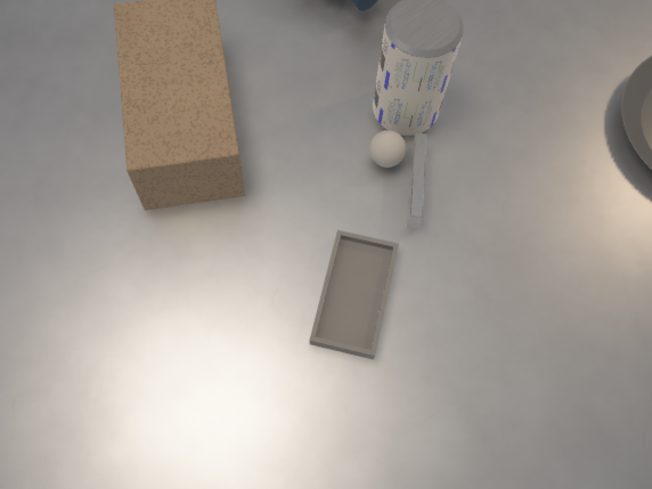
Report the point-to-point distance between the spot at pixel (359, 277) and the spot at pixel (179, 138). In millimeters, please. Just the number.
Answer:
199
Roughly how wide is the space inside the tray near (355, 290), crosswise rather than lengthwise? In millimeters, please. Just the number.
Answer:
48
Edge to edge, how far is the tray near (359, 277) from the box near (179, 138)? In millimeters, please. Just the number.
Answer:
95
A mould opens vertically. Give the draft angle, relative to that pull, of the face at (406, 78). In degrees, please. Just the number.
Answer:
0
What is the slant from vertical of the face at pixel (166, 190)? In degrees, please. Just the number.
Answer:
0
